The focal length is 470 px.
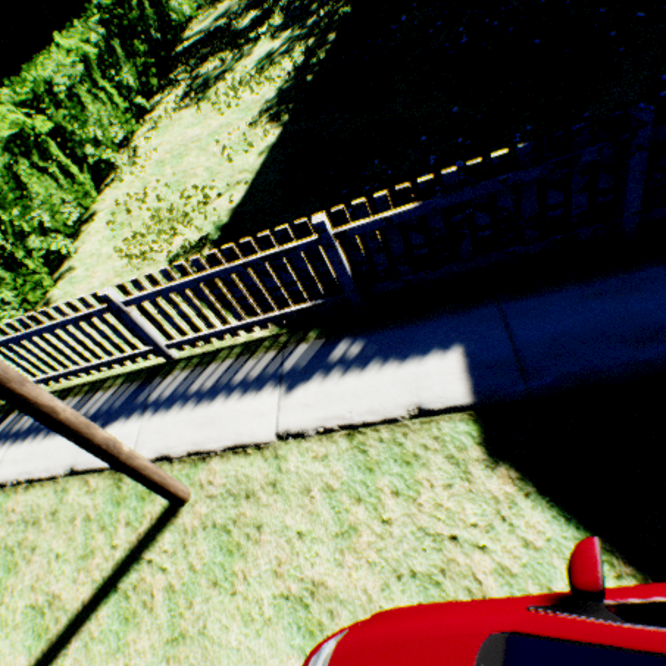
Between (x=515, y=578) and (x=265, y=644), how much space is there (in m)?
1.82

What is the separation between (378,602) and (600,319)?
2.85 metres

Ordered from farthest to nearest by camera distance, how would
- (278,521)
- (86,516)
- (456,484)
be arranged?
(86,516) → (278,521) → (456,484)

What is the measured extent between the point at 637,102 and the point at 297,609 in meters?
6.38

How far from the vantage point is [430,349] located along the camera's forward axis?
4477 millimetres

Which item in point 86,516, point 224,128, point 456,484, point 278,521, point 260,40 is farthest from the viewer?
point 260,40

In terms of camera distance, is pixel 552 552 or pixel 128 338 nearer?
pixel 552 552

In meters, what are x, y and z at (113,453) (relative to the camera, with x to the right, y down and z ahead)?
(-1.75, 0.97, 3.56)

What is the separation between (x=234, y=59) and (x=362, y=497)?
12869 millimetres

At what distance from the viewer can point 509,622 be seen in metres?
2.05

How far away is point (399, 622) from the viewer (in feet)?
7.59

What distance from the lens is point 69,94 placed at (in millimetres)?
9975

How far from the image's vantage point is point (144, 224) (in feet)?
28.1

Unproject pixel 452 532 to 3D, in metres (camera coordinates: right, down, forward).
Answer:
(0.84, 1.44, 3.39)

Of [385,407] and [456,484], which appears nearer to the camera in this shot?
[456,484]

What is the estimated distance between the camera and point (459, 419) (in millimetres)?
3922

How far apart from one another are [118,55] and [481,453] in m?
13.5

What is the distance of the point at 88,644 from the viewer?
3737 millimetres

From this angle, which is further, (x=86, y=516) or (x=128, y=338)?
(x=128, y=338)

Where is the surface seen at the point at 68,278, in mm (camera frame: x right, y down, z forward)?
(-4969, -1005, 8462)

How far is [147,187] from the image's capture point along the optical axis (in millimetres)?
9691

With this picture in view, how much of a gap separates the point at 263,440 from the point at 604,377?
9.52 ft

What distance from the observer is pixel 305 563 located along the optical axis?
141 inches
